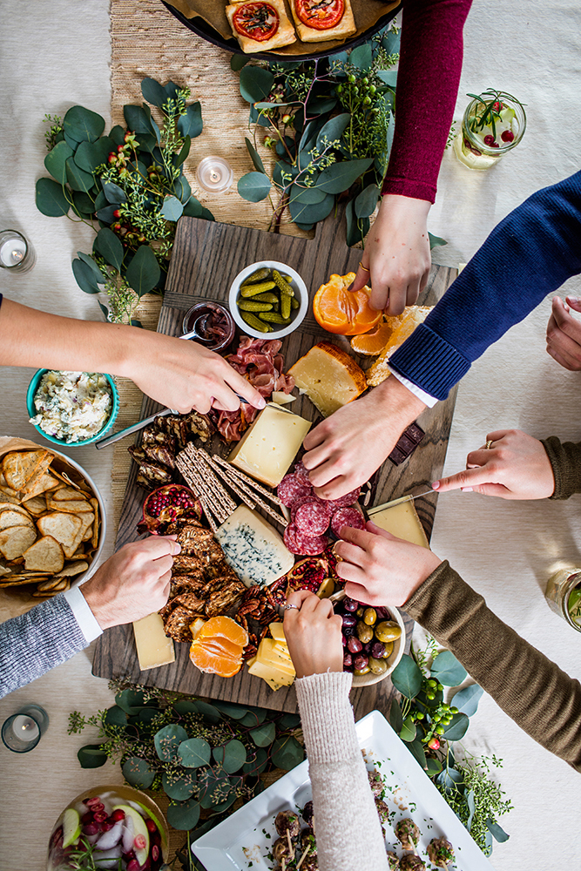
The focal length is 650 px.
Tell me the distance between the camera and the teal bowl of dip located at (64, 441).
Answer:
789 millimeters.
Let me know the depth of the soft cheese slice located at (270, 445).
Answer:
811 millimeters.
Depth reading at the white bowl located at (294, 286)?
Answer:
800 millimeters.
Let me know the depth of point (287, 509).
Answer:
828 millimeters.
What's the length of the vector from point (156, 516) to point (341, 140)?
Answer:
535 millimeters.
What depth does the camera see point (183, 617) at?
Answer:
802 millimeters.
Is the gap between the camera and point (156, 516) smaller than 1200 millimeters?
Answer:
Yes.
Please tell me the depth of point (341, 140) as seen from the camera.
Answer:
842 millimeters.
